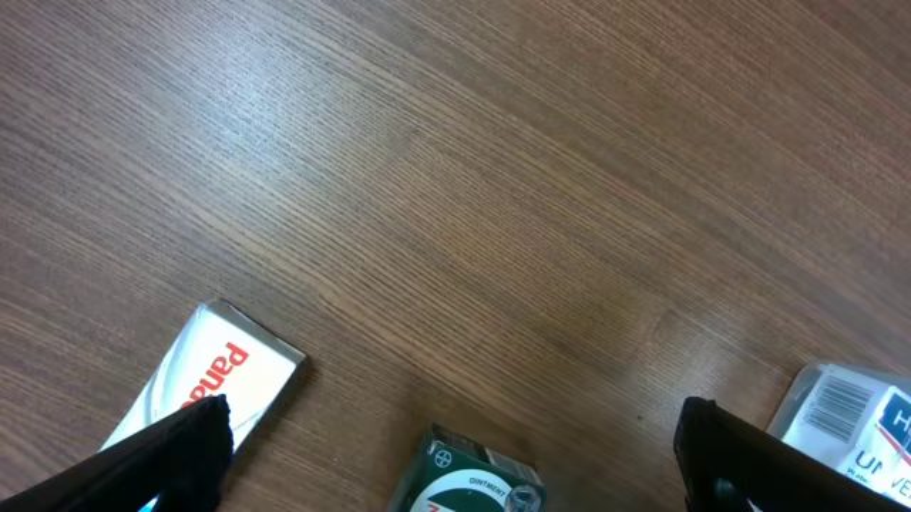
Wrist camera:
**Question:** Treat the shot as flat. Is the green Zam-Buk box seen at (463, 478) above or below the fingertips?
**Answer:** below

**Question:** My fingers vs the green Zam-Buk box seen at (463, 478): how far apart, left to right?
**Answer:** right: 4 mm

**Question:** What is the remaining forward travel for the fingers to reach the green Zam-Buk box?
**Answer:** approximately 75 mm

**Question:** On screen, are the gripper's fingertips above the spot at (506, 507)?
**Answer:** yes

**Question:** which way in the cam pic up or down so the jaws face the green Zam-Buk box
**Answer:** down

